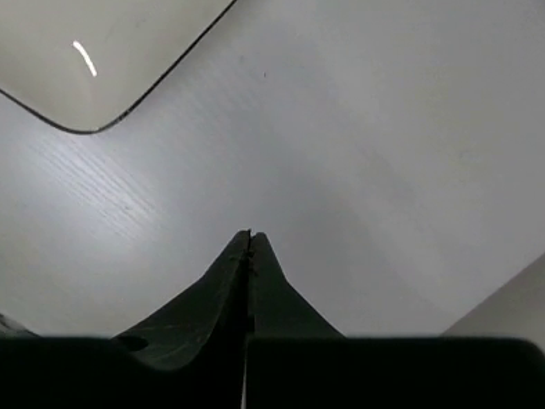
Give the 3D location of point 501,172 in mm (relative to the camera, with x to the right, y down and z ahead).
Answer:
(146, -21, 344)

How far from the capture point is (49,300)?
0.314 m

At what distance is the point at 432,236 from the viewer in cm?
35.8

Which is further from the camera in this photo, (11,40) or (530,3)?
(530,3)

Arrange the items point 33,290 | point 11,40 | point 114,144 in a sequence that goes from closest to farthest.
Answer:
point 11,40 < point 114,144 < point 33,290

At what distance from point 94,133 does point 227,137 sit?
68 mm

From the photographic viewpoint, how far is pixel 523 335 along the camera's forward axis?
390mm

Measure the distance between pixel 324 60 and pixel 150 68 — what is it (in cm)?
8.9

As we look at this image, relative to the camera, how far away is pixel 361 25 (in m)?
0.275

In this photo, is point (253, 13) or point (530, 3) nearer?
point (253, 13)

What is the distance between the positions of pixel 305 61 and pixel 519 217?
194 mm

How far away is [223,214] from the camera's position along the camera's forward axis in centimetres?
31.3

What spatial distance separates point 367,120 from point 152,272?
0.499 ft

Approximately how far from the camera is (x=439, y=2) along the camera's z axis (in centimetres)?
27.8

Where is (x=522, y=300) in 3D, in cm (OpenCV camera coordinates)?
(18.3, 7.0, 40.0)

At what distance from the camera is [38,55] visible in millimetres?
246

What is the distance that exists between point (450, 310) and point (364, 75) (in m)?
0.198

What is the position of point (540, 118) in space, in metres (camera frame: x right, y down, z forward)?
(0.165, -0.053, 0.330)

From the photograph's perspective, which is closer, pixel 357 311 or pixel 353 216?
pixel 353 216

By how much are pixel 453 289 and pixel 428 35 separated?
0.187 metres

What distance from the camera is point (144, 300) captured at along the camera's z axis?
1.082 feet

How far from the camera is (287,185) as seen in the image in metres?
0.312

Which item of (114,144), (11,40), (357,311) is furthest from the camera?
(357,311)
